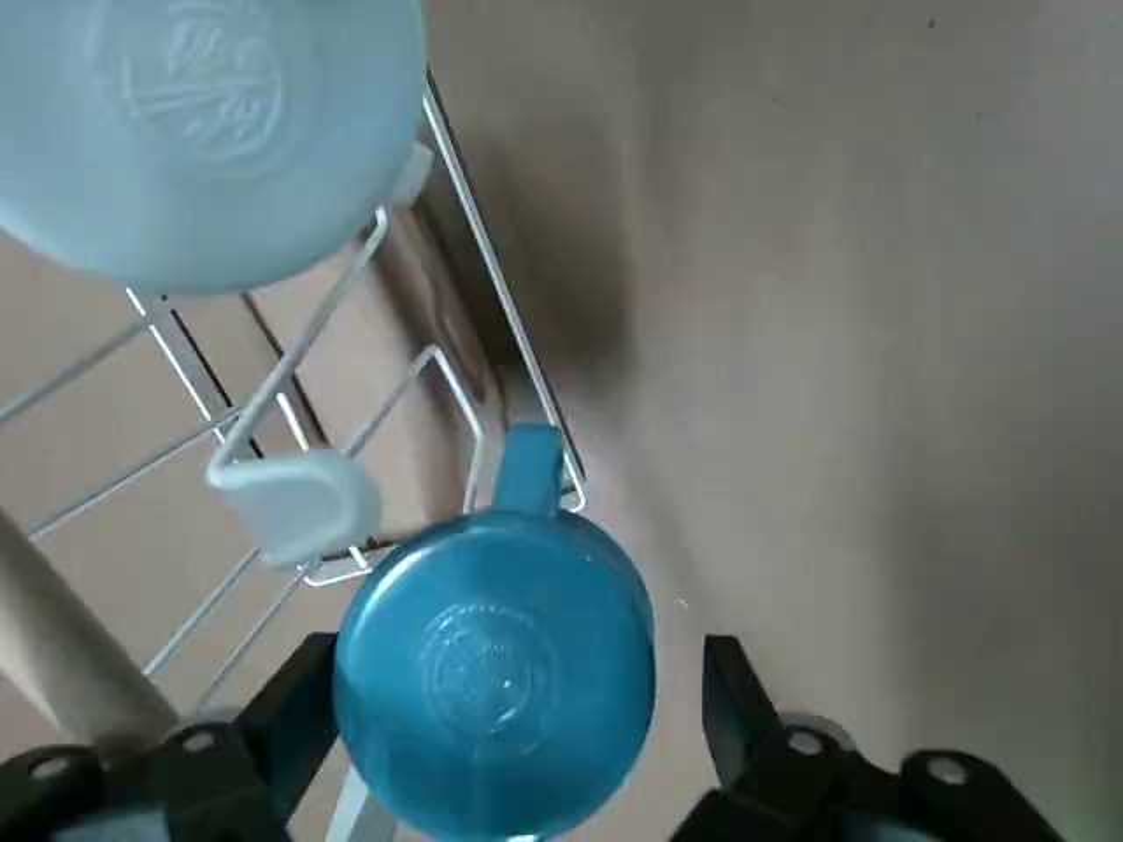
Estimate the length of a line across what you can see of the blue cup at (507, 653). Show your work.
Real size ≈ 6.0 cm
Opposite edges: (400, 549), (629, 772)
Size in the image = √((629 - 400)² + (772 - 549)²) = 320 px
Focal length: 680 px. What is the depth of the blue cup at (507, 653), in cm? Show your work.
Depth = focal length × real size / size in the image = 680 × 6.0 / 320 = 12.8 cm
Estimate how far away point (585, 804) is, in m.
0.125
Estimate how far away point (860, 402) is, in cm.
27.4
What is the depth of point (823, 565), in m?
0.310
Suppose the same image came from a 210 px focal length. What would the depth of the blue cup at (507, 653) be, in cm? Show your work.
Depth = focal length × real size / size in the image = 210 × 6.0 / 320 = 3.9 cm
